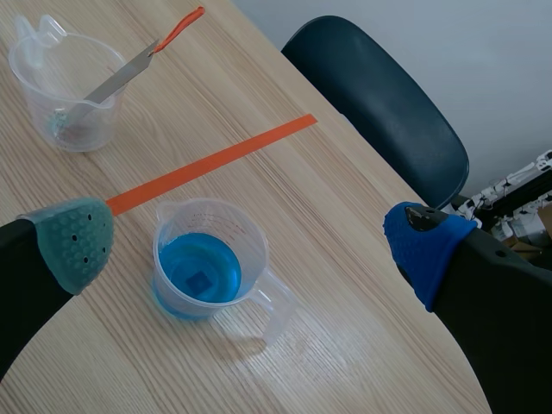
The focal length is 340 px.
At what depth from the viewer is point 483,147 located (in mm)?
1523

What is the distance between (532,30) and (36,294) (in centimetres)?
151.2

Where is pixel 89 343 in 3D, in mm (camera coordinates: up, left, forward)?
(-114, 159, 275)

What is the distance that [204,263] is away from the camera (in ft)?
1.100

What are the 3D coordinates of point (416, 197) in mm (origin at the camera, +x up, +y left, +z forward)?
(14, -228, 569)

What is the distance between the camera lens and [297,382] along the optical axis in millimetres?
331

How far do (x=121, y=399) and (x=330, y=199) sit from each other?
1.097 feet

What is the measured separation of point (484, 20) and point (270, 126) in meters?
1.056

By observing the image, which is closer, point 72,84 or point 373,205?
point 72,84

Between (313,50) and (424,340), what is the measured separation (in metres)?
0.550

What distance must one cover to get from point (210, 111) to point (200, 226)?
0.213m

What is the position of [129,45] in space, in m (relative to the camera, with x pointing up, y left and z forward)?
(0.223, 0.212, 0.466)

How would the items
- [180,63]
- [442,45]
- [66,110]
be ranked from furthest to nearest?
[442,45] → [180,63] → [66,110]

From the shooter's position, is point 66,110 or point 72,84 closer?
point 66,110

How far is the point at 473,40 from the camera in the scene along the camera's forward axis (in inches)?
46.02

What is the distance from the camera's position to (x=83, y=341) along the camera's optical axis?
0.900 ft

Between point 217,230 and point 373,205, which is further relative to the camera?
point 373,205

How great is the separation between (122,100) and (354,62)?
1.396 ft

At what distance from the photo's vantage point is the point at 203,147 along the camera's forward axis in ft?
1.416

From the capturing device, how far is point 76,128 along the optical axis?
315 mm

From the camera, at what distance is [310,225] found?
440 millimetres

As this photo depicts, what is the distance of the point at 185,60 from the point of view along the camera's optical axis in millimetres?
499

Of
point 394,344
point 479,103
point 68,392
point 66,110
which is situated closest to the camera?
point 68,392
